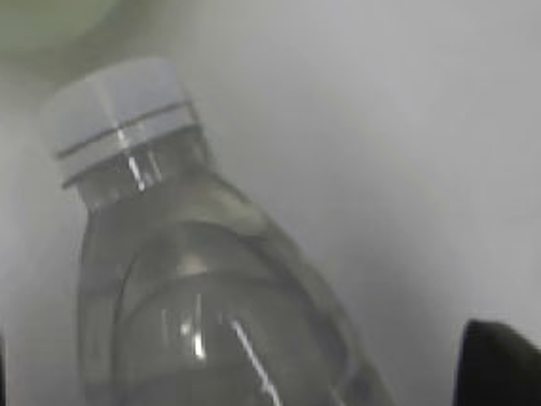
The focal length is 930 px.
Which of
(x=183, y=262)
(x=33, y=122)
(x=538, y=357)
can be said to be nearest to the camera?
(x=538, y=357)

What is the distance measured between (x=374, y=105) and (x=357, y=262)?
4.0 cm

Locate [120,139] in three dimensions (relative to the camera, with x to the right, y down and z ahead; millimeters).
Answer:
(-30, -13, 186)

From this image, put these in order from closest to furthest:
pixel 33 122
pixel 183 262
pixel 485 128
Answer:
1. pixel 183 262
2. pixel 33 122
3. pixel 485 128

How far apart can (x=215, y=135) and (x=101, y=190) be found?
49 mm

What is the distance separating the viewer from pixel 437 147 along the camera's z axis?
0.793 feet

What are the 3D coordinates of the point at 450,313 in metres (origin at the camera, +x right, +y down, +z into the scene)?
(0.045, 0.027, 0.240)

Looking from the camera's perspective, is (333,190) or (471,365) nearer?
(471,365)

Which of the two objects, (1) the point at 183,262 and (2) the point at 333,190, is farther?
(2) the point at 333,190

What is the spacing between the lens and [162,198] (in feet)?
0.615

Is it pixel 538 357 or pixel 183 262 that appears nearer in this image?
pixel 538 357

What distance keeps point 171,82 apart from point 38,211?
5.2 centimetres

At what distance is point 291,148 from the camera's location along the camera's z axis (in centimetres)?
23.5

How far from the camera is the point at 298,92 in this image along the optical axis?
236mm

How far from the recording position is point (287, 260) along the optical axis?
20.1cm

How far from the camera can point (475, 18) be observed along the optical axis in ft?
0.806

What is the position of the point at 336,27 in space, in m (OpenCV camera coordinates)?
(0.017, -0.045, 0.239)

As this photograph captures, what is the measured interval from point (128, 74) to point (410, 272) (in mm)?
92

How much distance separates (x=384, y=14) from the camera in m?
0.241

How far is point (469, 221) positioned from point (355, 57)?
5.1 cm

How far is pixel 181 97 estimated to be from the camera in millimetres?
195

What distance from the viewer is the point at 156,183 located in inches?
7.39

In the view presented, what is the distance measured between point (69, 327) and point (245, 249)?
0.185ft
